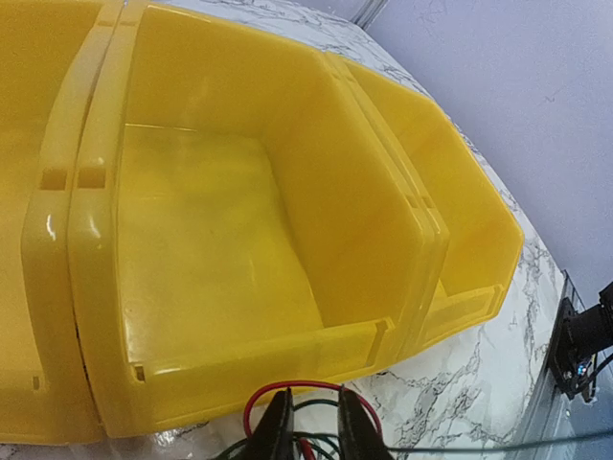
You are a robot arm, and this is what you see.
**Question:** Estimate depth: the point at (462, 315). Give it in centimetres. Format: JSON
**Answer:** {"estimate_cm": 16.9}

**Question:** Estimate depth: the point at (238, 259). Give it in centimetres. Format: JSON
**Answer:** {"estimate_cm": 16.1}

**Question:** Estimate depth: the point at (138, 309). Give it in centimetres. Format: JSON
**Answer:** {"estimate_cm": 12.3}

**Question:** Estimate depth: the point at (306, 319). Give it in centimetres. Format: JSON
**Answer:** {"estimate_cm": 16.2}

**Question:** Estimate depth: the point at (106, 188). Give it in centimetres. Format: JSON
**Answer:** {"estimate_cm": 6.2}

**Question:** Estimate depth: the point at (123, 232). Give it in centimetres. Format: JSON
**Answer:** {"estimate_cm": 13.5}

